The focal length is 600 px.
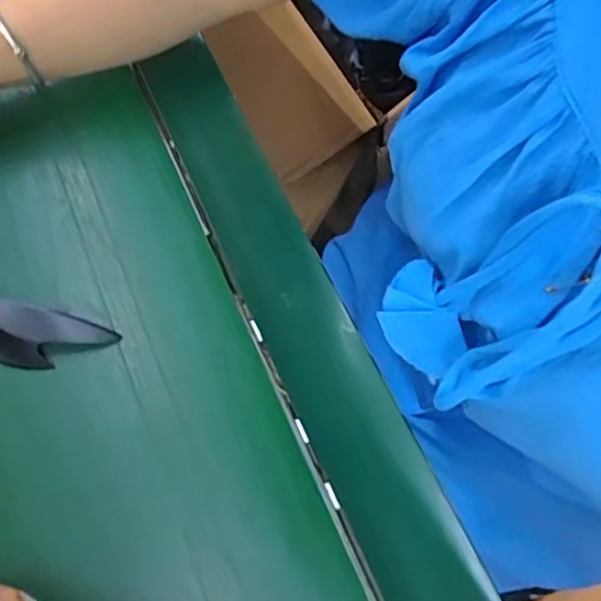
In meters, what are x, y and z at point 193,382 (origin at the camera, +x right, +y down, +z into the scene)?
(-0.063, 0.047, 0.352)

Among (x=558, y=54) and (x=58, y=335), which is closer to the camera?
(x=558, y=54)

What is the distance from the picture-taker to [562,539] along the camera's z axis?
1.397 ft

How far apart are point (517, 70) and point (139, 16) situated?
9.68 inches

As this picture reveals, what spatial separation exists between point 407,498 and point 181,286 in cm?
17.0

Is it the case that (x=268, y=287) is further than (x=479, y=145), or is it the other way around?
(x=268, y=287)

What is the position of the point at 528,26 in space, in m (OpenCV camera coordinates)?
(0.075, -0.091, 0.197)

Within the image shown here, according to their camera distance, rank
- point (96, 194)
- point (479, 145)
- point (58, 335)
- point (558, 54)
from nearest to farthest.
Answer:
point (558, 54) → point (479, 145) → point (58, 335) → point (96, 194)

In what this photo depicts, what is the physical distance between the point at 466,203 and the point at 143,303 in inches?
7.81

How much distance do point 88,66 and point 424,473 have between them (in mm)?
311

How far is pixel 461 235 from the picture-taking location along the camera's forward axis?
0.812 ft

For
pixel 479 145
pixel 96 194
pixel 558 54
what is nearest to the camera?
pixel 558 54

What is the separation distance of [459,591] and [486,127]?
0.694 feet

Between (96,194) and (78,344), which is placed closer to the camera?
(78,344)

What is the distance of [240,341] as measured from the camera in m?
0.36

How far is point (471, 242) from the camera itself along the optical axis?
0.24 meters

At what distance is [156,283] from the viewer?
13.97 inches

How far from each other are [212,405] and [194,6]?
240 mm

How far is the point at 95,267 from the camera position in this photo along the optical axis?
0.34m

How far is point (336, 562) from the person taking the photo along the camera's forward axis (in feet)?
1.04

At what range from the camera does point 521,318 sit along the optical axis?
23.2 cm

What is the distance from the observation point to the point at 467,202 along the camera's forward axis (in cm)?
23.8

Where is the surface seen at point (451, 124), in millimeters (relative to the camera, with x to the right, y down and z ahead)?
(59, -70, 237)
